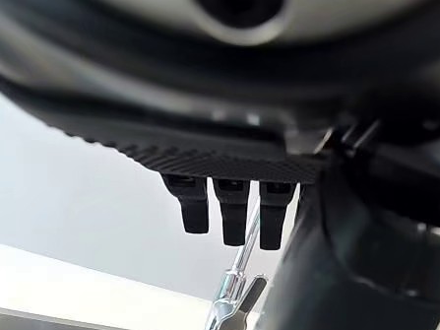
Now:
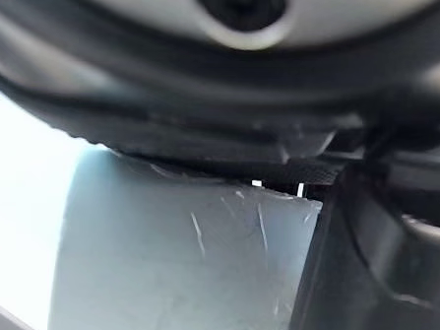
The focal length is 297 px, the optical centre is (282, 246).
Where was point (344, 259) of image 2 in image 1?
moved
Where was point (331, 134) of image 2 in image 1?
on the gripper
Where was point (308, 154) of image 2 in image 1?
on the gripper
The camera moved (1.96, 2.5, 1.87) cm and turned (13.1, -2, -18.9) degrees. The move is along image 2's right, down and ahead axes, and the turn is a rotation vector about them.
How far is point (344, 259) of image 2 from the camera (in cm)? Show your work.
In image 1: it moved, so can't triangulate
Estimated depth ≈ 6.4 cm
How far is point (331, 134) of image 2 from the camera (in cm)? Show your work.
In image 1: it moves with the camera, so can't triangulate
Estimated depth ≈ 6.0 cm
